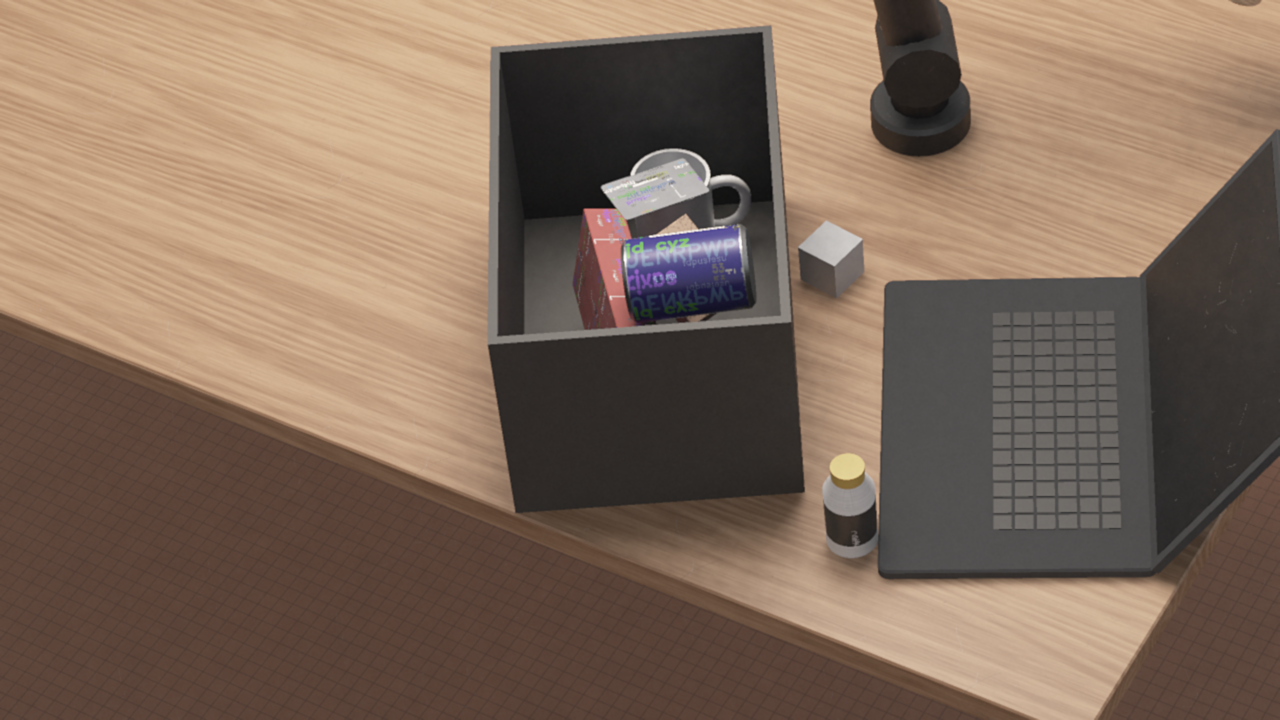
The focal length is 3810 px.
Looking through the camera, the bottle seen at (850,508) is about 330cm away.
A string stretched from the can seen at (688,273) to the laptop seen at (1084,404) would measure 40cm.
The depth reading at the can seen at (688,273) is 329cm.
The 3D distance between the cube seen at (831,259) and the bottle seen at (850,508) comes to 33cm.
